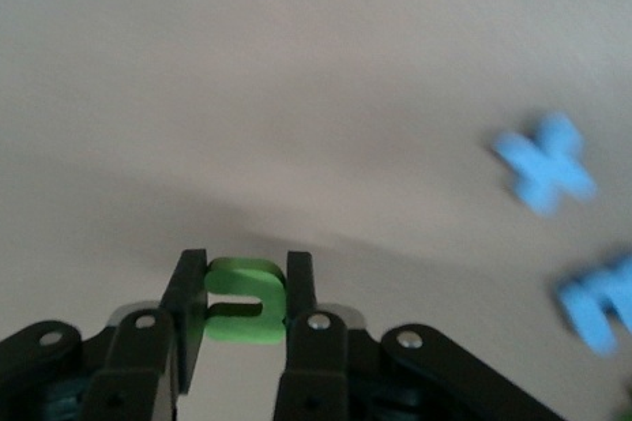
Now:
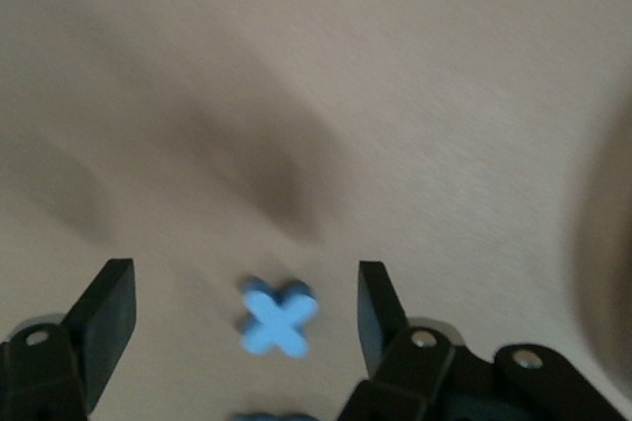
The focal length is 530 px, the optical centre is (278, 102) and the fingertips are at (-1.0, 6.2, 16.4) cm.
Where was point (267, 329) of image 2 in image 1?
[541, 176]
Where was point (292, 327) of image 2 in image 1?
[565, 161]
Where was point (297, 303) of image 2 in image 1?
[555, 136]
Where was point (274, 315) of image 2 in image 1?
[539, 159]
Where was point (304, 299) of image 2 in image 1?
[558, 128]
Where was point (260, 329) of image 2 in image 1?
[534, 176]
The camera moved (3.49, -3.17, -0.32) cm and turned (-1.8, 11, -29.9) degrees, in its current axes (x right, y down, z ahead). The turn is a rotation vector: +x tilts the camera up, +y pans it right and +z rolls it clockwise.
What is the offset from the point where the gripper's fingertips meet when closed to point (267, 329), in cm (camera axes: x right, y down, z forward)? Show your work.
Same point in image 1: (541, 176)
Lens distortion: small
With the camera's turn undone = (541, 176) rotated by (1.8, -11, 29.9) degrees = (366, 244)
Shift in x = 366 - 267 = 99 px
Pixels from centre = 366 - 278 = 88 px
Depth = (focal length · move right - pixels from centre · move ahead) / shift = (530 · 3.49 - 88 · (-0.32)) / 99 = (1849.7 - (-28.16)) / 99 = 1877.86 / 99 = 19.0 cm
Right of the camera = (x - centre x) · depth / focal length = (267 - 278) · 19.0 / 530 = -0.4 cm
Down from the camera = (y - centre y) · depth / focal length = (329 - 102) · 19.0 / 530 = 8.1 cm
From the fingertips = (right, down, depth) - fingertips = (-0.4, 8.1, 19.0) - (-1.0, 6.2, 16.4) = (0.6, 1.9, 2.6) cm
Between the fingers? no
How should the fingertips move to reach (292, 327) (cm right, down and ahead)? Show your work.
Same point in image 1: (565, 161)
Lens distortion: small
With the camera's turn undone = (565, 161) rotated by (1.8, -11, 29.9) degrees = (391, 241)
Shift in x = 391 - 292 = 99 px
Pixels from centre = 391 - 278 = 113 px
Depth = (focal length · move right - pixels from centre · move ahead) / shift = (530 · 3.49 - 113 · (-0.32)) / 99 = (1849.7 - (-36.16)) / 99 = 1885.86 / 99 = 19.0 cm
Right of the camera = (x - centre x) · depth / focal length = (292 - 278) · 19.0 / 530 = 0.5 cm
Down from the camera = (y - centre y) · depth / focal length = (327 - 102) · 19.0 / 530 = 8.1 cm
From the fingertips = (right, down, depth) - fingertips = (0.5, 8.1, 19.0) - (-1.0, 6.2, 16.4) = (1.5, 1.9, 2.6) cm
Between the fingers? no
